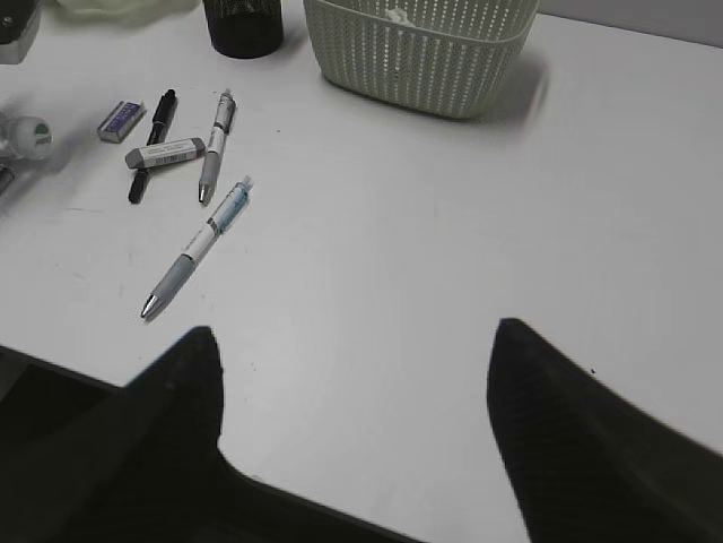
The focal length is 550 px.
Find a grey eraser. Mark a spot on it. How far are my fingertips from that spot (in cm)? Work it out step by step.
Where the fingertips would meet: pixel (358, 367), depth ≈ 12.1 cm
Grey eraser: pixel (165, 153), depth ≈ 45.9 cm
Forward = object depth - fingertip depth = 45.9 - 12.1 = 33.8 cm
Right of the fingertips ≈ -16.2 cm
Down from the fingertips ≈ -10.6 cm
Total distance = sqrt(forward^2 + right^2 + down^2) = sqrt(33.8^2 + (-16.2)^2 + (-10.6)^2) = 39.0 cm
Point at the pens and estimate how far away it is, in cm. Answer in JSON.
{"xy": [194, 251], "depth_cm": 41.1}
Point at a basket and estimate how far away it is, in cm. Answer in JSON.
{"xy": [417, 45], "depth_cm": 46.2}
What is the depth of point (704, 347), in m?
0.371
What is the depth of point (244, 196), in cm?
44.9
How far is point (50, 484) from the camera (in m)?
0.066
